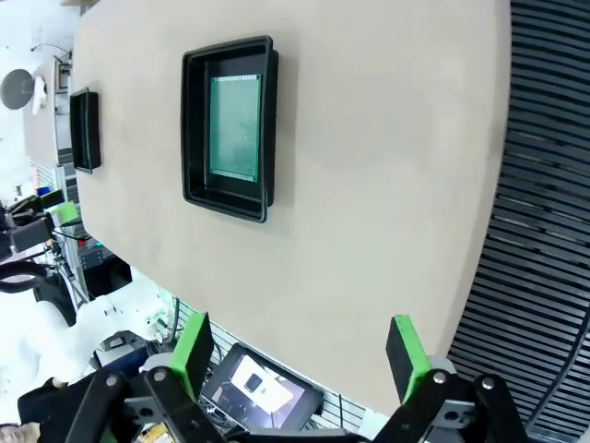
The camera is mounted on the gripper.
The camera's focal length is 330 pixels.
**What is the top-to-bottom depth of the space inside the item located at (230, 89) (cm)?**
Roughly 3.1 cm

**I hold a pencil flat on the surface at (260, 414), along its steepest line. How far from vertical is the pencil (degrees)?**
Roughly 33°

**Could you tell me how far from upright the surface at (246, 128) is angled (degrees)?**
Roughly 90°

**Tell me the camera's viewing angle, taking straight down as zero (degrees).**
Roughly 40°

